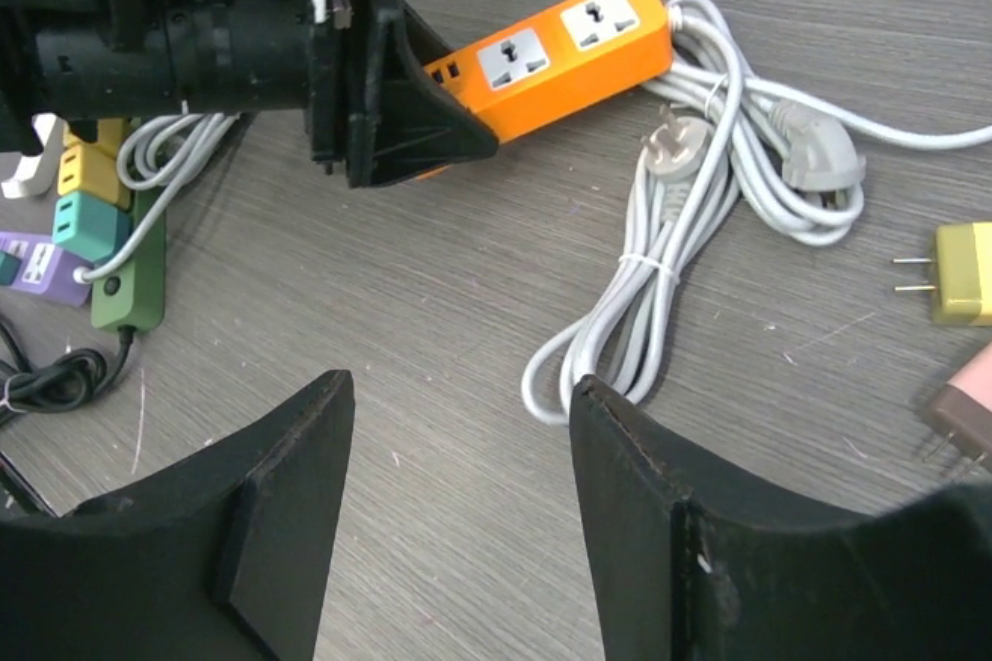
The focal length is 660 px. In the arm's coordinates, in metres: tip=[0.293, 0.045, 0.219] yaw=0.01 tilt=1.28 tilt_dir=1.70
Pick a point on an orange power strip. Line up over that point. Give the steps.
Orange power strip: pixel (583, 50)
Going straight down, the gripper lands at: (622, 485)
Offset right in the image ≈ 0.013 m (measured parallel to the ground, though from here the point appears left of the landing spot)
Offset up in the image ≈ 0.209 m
Image right, in the arm's axes = (cos(yaw), sin(yaw)) = (cos(0.01), sin(0.01)) = (1.000, 0.010)
Image up, in the arm's axes = (-sin(yaw), cos(yaw)) = (-0.010, 1.000)
Move = offset right × image right + offset up × image up = 0.013 × (1.000, 0.010) + 0.209 × (-0.010, 1.000) = (0.011, 0.209) m
Goal = tip + move = (0.293, 0.045) + (0.011, 0.209) = (0.304, 0.254) m
Distance to move = √(0.011² + 0.209²) = 0.209 m
Lined up already (within 0.02 m)? 0.209 ≥ 0.02, so no
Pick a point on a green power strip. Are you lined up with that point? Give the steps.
Green power strip: pixel (129, 295)
Going straight down, the gripper lands at: (622, 485)
Offset right in the image ≈ -0.349 m
Offset up in the image ≈ 0.151 m
Image right, in the arm's axes = (cos(yaw), sin(yaw)) = (cos(0.01), sin(0.01)) = (1.000, 0.010)
Image up, in the arm's axes = (-sin(yaw), cos(yaw)) = (-0.010, 1.000)
Move = offset right × image right + offset up × image up = -0.349 × (1.000, 0.010) + 0.151 × (-0.010, 1.000) = (-0.351, 0.148) m
Goal = tip + move = (0.293, 0.045) + (-0.351, 0.148) = (-0.058, 0.193) m
Distance to move = √((-0.351)² + 0.148²) = 0.381 m
Lined up (within 0.02 m)? 0.381 ≥ 0.02, so no
